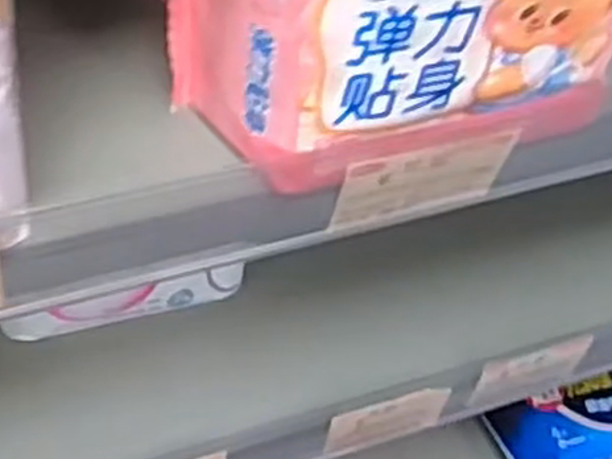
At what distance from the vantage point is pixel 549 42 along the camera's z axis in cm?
25.2

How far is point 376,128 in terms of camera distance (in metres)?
0.251

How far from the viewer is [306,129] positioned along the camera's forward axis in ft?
0.797

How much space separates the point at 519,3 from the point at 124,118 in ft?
0.378

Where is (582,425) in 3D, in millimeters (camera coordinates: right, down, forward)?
(166, 119, 601)

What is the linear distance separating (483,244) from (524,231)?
0.024 meters

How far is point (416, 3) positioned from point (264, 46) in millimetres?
38

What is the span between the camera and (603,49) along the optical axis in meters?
0.264

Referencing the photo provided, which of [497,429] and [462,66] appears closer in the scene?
[462,66]

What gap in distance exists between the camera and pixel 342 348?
0.536m

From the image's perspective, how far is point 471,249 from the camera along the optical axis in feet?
1.805

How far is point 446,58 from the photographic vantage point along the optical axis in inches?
9.48

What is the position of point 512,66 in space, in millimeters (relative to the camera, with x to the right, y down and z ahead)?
(54, -43, 253)

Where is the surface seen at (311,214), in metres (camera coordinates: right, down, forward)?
(0.001, -0.004, 0.270)

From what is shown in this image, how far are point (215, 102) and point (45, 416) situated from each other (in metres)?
0.273

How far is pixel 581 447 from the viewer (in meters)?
0.598

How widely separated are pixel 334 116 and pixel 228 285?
184 mm

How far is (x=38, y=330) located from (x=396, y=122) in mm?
200

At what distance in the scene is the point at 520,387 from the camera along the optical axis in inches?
16.55
